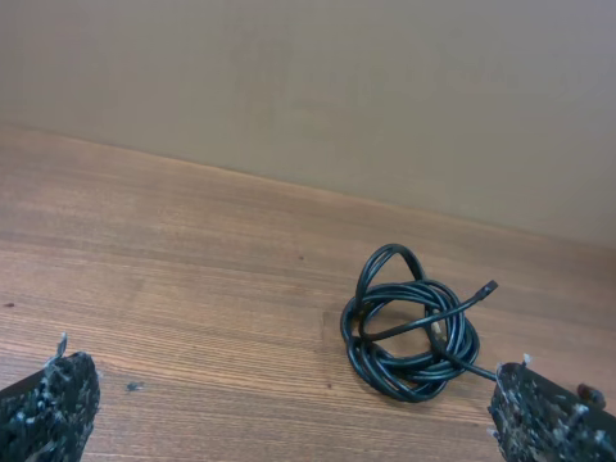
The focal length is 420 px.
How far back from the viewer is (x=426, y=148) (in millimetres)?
612

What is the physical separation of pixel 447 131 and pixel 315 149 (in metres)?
0.192

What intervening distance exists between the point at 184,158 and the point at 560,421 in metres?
0.591

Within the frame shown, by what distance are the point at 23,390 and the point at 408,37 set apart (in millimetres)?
568

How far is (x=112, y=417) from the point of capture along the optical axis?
251 millimetres

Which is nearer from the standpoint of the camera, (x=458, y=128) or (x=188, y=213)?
(x=188, y=213)

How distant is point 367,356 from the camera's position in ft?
1.058

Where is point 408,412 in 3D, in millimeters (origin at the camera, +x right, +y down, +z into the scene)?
(75, 136, 311)

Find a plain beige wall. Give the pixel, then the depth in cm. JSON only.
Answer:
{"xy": [406, 104], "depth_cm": 57.8}

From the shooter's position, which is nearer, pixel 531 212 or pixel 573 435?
pixel 573 435

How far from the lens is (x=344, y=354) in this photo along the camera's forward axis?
34.6 centimetres

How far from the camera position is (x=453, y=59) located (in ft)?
1.807

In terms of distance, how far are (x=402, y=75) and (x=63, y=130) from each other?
1.552ft

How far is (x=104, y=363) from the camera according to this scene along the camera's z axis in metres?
0.280

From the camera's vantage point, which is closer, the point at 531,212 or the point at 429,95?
the point at 429,95

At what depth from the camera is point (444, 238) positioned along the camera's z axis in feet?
1.925

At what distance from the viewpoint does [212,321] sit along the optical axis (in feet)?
1.115

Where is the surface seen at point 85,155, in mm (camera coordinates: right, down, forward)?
(-289, -97, 533)
